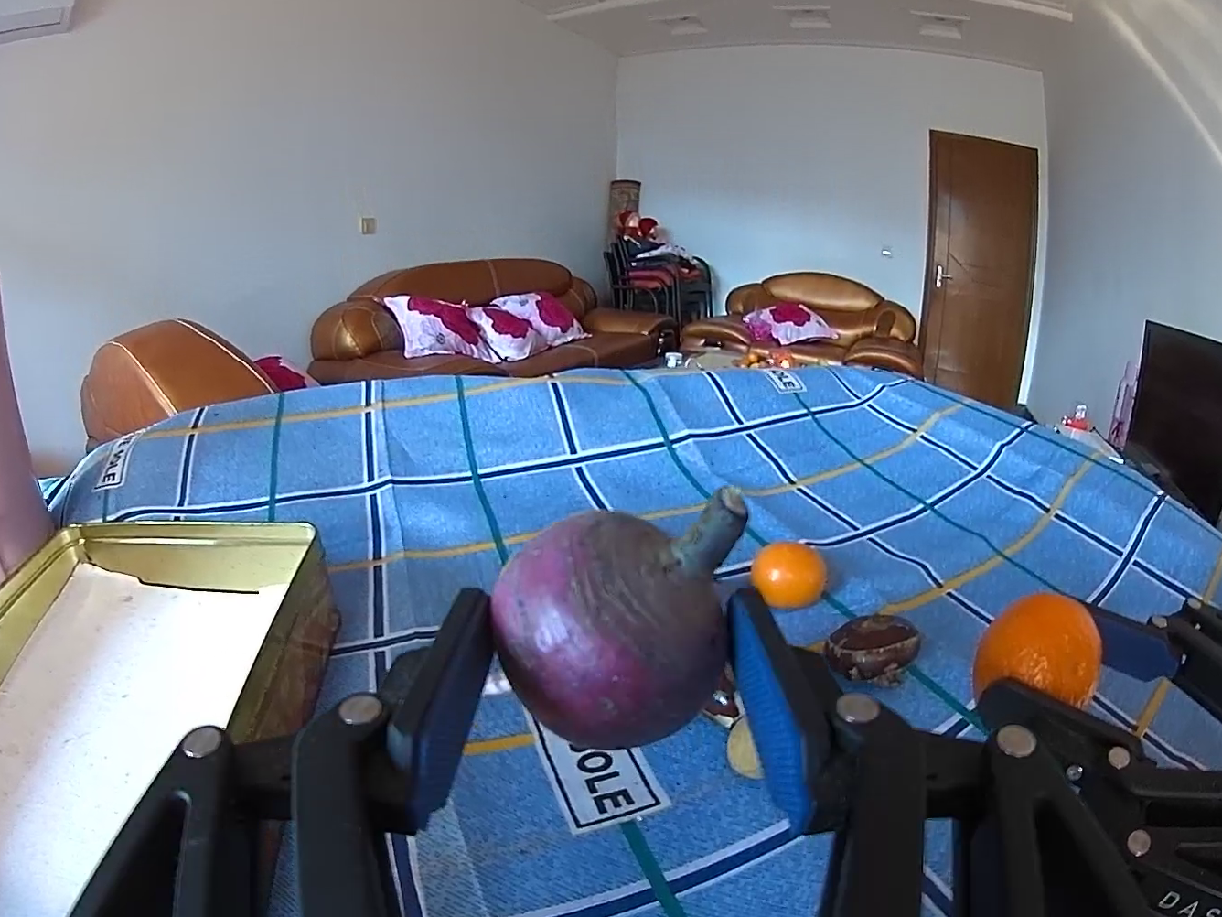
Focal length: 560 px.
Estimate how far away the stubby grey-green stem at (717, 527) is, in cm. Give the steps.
Real size ≈ 1.8 cm
Edge pixels: (684, 568), (743, 497)
Apparent size = √((743 − 684)² + (568 − 497)²) = 92 px
Depth = focal length × real size ÷ apparent size = 560 × 1.8 ÷ 92 = 11.0 cm
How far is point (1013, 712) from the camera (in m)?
0.112
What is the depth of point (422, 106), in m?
2.633
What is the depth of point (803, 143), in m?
3.629
